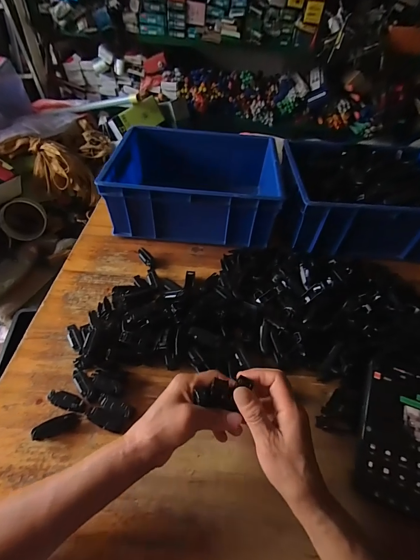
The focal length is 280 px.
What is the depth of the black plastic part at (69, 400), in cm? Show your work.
Edge pixels: (48, 395), (86, 407)
Real span ≈ 5.2 cm
Span in pixels = sqrt((86 - 48)^2 + (407 - 395)^2) = 40 px
Depth = focal length * real span / span in pixels = 280 * 5.2 / 40 = 36.4 cm
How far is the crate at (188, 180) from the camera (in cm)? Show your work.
Edge pixels: (95, 180), (283, 195)
Real span ≈ 41.7 cm
Span in pixels = sqrt((283 - 95)^2 + (195 - 180)^2) = 189 px
Depth = focal length * real span / span in pixels = 280 * 41.7 / 189 = 61.8 cm
